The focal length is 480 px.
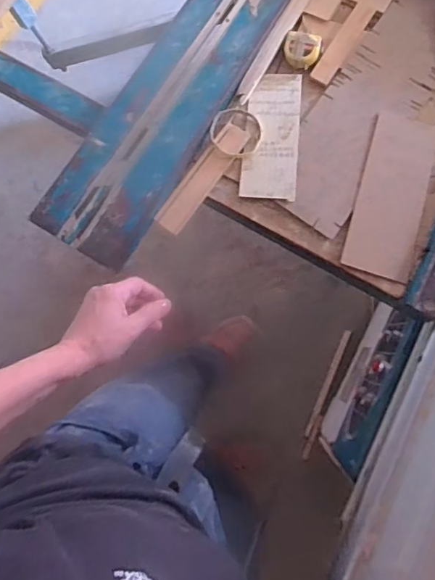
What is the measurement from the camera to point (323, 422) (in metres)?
1.357

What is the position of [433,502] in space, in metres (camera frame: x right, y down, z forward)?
(0.249, 0.235, 0.610)

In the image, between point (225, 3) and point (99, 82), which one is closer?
point (225, 3)

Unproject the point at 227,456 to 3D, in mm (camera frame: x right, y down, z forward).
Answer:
(29, 398, 1341)

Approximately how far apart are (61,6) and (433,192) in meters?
1.479

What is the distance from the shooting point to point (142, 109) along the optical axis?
2.245ft

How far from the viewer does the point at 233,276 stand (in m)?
1.396

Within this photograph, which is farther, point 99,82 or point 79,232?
point 99,82

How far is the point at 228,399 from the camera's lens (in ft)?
4.519

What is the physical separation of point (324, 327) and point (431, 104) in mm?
821

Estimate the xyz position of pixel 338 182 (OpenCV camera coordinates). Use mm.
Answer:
(175, -155, 672)

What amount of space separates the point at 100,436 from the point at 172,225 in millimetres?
269

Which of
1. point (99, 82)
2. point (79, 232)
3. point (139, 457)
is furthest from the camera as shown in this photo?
point (99, 82)

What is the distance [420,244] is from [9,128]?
1.240 m

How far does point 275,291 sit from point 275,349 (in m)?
0.160

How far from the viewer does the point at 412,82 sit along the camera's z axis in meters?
0.677

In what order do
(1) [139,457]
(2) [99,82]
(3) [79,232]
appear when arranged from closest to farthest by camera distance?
(1) [139,457]
(3) [79,232]
(2) [99,82]

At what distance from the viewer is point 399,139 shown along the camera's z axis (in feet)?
2.220

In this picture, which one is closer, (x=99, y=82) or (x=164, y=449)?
(x=164, y=449)

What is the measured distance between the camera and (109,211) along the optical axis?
67.4 centimetres

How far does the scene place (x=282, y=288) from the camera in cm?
141.0

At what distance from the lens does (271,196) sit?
0.672 metres

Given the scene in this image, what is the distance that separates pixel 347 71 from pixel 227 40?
19.5 cm
